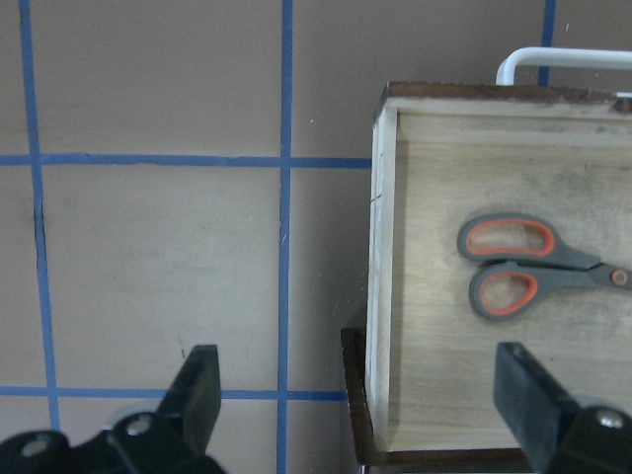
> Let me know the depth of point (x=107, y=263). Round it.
About 45cm.
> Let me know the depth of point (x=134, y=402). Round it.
About 47cm.
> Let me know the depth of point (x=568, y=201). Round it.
About 34cm.
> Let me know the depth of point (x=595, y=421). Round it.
About 10cm.
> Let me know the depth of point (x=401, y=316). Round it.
About 34cm.
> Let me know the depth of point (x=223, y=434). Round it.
About 48cm.
